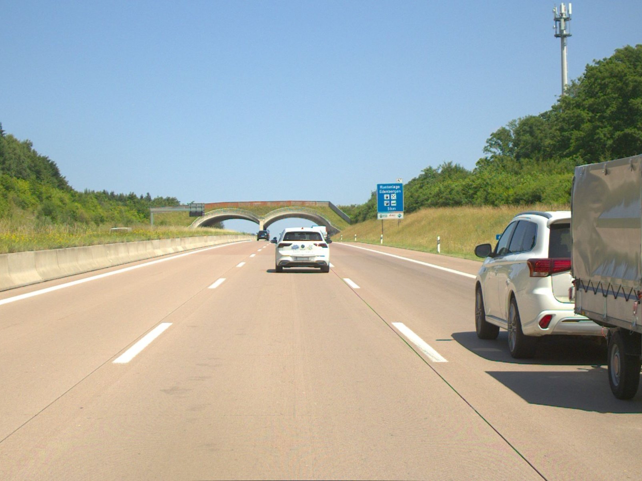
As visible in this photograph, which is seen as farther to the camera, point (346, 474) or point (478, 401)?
point (478, 401)

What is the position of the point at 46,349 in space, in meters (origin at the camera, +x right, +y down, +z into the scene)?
(-3.26, 1.29, 16.28)

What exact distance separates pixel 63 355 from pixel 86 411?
4.62m

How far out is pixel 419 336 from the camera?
1827 cm

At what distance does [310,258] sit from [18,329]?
75.2 ft

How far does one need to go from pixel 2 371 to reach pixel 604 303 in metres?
6.06

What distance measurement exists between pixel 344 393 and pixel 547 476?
4.09 metres

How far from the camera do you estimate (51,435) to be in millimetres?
9736

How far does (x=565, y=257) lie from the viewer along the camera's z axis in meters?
13.9

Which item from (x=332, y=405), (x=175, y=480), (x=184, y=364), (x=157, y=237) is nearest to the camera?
(x=175, y=480)

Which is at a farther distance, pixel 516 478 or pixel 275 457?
pixel 275 457

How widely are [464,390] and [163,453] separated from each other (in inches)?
168

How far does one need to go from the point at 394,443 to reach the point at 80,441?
7.16 ft

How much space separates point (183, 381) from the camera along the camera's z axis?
13.1m

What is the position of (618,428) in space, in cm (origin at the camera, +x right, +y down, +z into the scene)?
(222, 140, 1030)

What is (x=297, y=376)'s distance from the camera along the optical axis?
13604 millimetres

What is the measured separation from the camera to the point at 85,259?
42.0m

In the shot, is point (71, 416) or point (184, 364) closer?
point (71, 416)

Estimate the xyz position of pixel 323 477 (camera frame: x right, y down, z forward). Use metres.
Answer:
(0.02, 1.40, 8.13)

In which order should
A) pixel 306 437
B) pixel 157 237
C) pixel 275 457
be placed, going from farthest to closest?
1. pixel 157 237
2. pixel 306 437
3. pixel 275 457

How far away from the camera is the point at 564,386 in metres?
12.9

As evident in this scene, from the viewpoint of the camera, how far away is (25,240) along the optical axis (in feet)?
111

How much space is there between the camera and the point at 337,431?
33.0 feet
